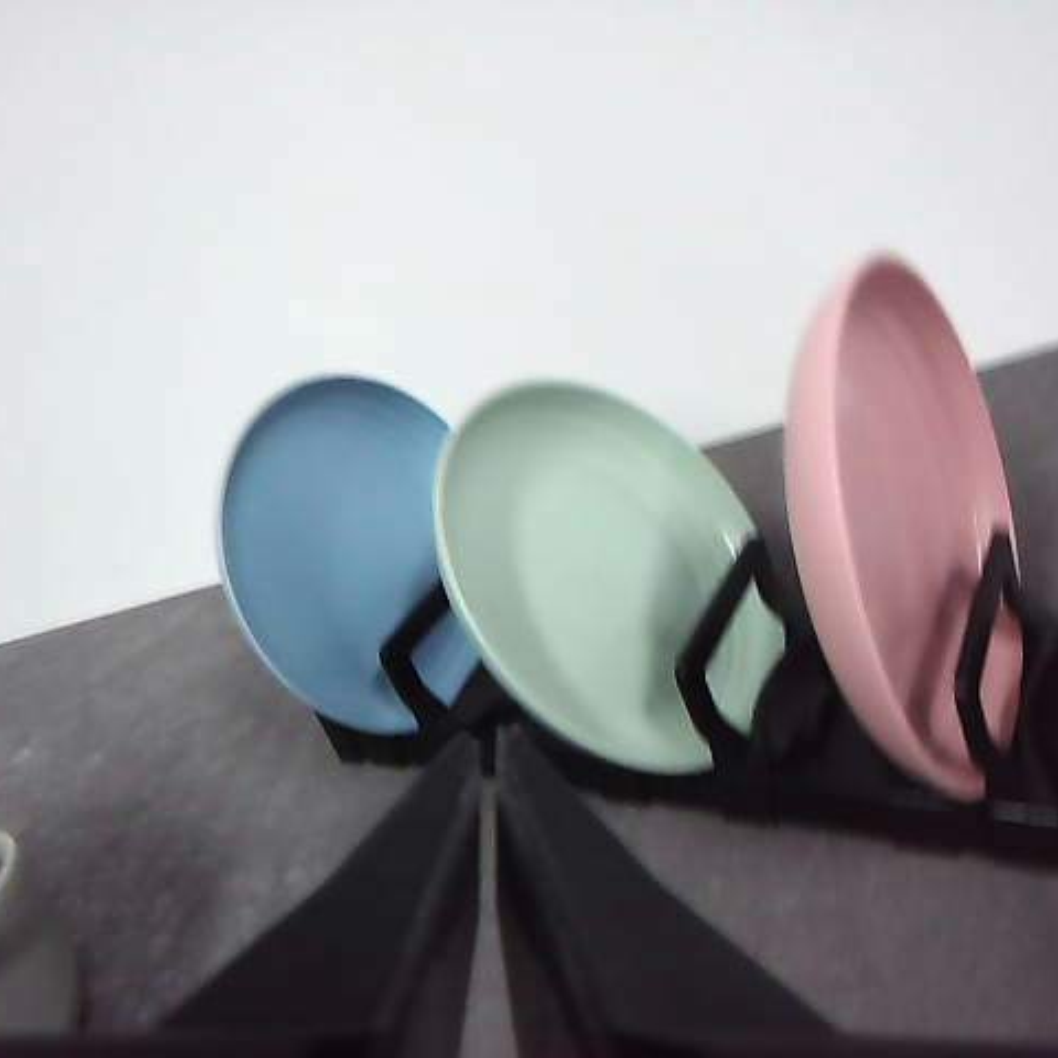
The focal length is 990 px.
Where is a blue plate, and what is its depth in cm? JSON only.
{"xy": [329, 479], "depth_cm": 56.7}
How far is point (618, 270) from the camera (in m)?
0.72
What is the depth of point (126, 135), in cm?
72.9
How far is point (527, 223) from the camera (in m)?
0.72
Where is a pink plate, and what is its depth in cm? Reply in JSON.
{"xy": [893, 472], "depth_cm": 41.5}
